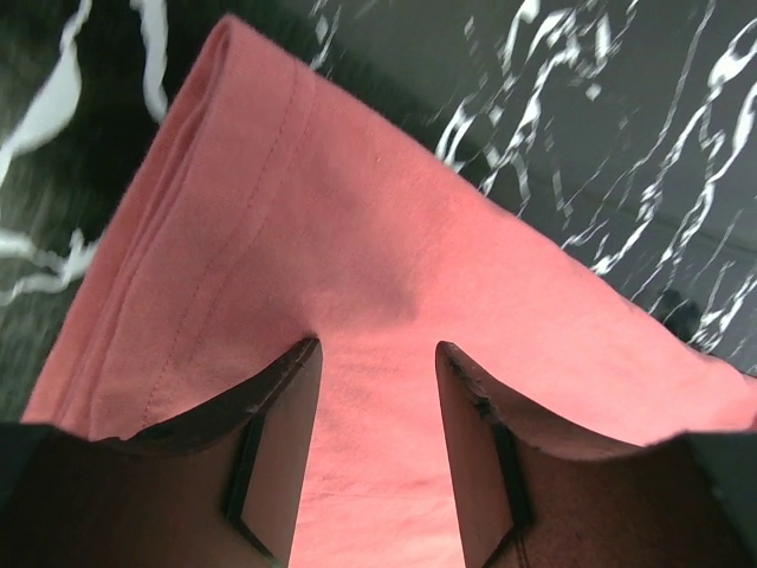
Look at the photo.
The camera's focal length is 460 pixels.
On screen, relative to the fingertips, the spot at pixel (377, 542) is lower.
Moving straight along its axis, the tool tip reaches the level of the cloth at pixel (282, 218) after 11 mm.
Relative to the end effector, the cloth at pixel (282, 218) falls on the left.
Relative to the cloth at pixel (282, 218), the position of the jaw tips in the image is lower.
